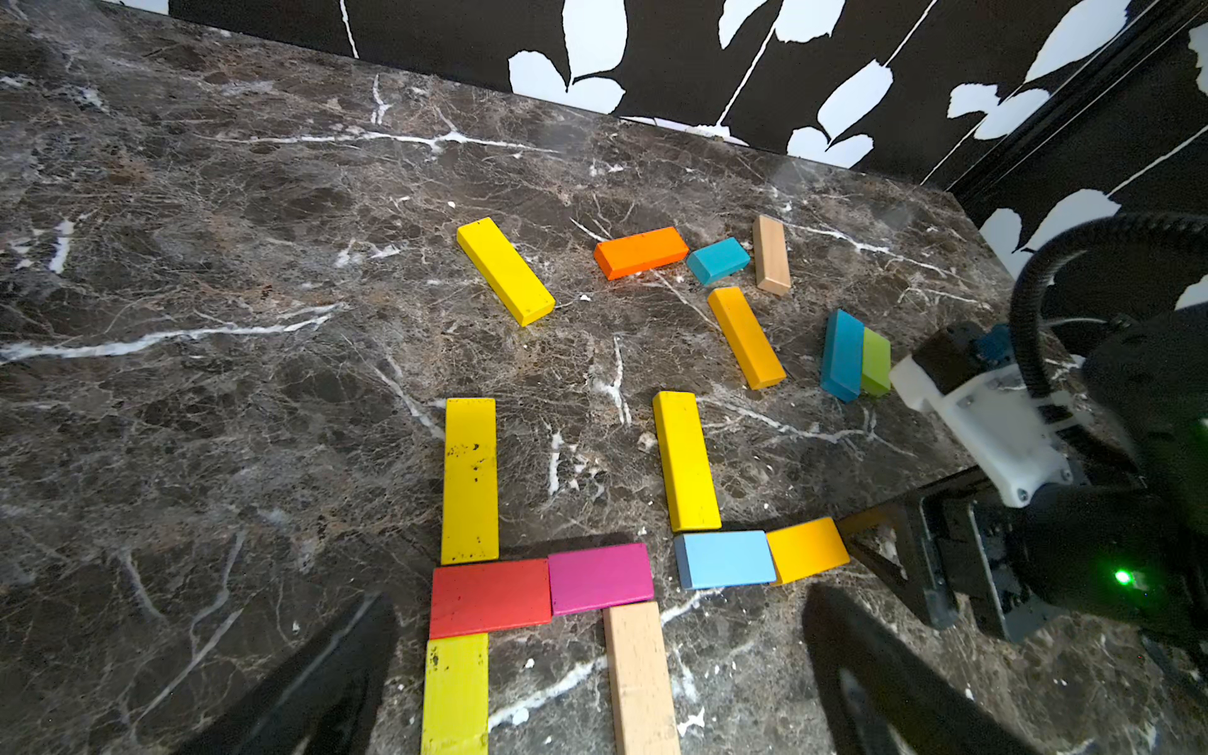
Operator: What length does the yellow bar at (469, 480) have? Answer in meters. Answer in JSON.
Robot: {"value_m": 0.089}
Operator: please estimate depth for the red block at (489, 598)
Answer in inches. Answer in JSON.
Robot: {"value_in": 8.5}
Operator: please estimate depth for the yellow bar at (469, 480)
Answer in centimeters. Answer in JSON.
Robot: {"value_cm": 24.1}
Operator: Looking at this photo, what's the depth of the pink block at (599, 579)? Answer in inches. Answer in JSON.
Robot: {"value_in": 9.3}
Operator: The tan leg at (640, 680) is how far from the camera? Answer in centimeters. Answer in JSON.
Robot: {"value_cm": 21.8}
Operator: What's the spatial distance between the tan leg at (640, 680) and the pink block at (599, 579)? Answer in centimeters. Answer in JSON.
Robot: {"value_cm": 4.9}
